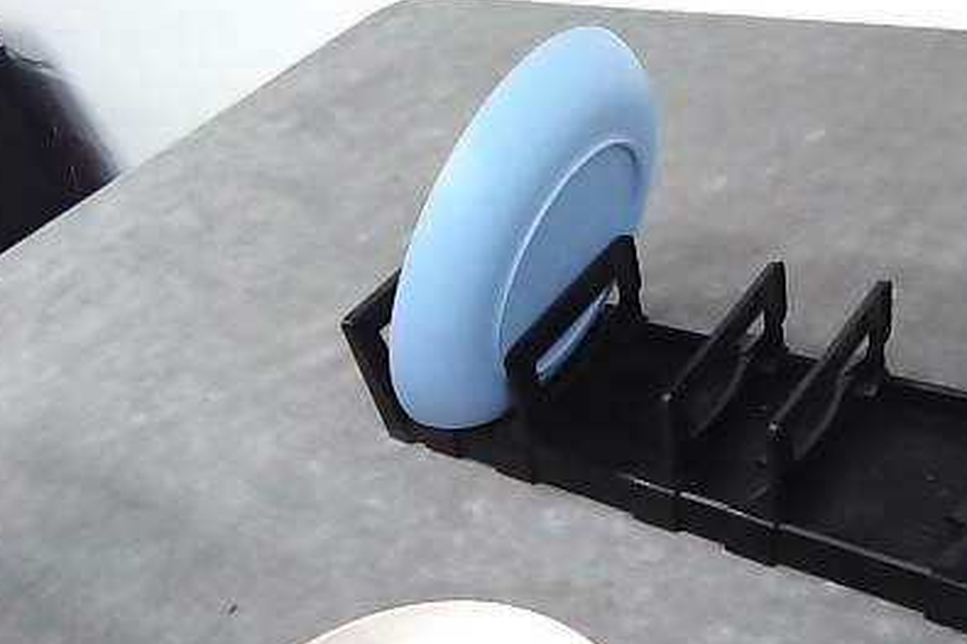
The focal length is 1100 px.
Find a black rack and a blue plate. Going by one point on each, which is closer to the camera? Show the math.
Black rack: at (828, 466), depth: about 50.3 cm
Blue plate: at (544, 177), depth: about 45.6 cm
Comparison: 45.6 < 50.3
Answer: blue plate
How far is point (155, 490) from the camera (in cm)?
61.7
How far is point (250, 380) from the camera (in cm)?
67.4
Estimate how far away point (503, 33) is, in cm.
97.8
